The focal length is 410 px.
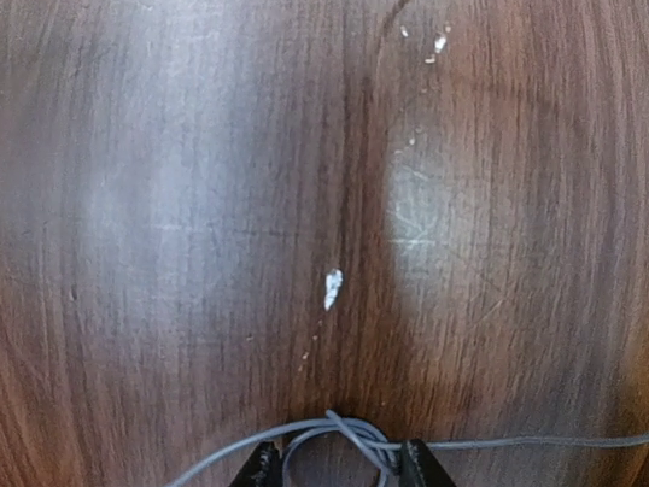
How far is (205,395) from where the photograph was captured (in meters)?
0.098

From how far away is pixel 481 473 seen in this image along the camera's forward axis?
9.6 cm

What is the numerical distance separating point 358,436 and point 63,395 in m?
0.090

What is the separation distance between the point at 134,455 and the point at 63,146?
9.1 centimetres

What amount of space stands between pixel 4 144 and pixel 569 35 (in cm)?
15.8

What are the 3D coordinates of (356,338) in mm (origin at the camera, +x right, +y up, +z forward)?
(7, -22, 93)

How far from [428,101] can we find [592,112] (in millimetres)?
43

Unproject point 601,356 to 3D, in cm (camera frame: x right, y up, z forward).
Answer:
(7.4, -3.0, 9.0)

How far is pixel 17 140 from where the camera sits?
9.3 cm

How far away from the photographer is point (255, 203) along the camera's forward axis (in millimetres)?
91

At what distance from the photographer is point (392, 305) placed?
9.2 centimetres

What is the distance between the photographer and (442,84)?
8.4 cm

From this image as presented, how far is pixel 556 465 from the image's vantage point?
0.311 ft

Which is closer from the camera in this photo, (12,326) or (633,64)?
(633,64)

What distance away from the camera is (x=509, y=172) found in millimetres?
86

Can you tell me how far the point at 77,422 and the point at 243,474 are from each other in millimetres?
67

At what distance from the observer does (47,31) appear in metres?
0.088

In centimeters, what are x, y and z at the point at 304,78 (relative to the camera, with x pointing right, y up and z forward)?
(-0.5, 3.7, 8.6)

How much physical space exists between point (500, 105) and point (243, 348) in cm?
8.3
